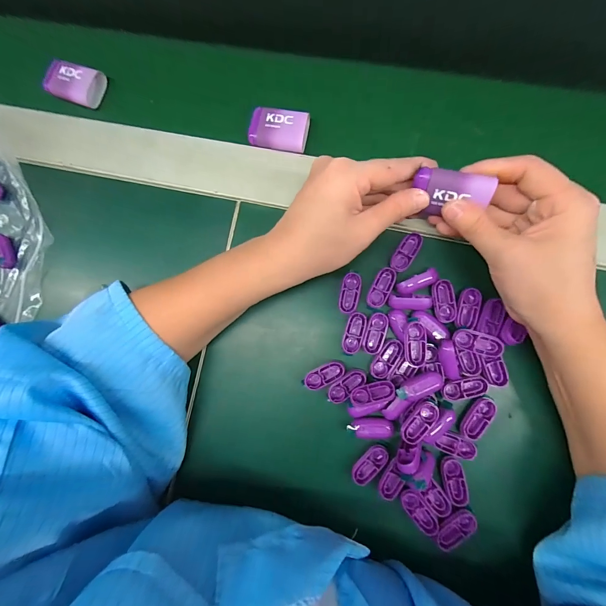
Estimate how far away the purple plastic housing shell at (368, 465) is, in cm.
24.7
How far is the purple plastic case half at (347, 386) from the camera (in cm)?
24.9
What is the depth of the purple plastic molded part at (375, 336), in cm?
25.5
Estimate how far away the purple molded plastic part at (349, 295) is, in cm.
25.4
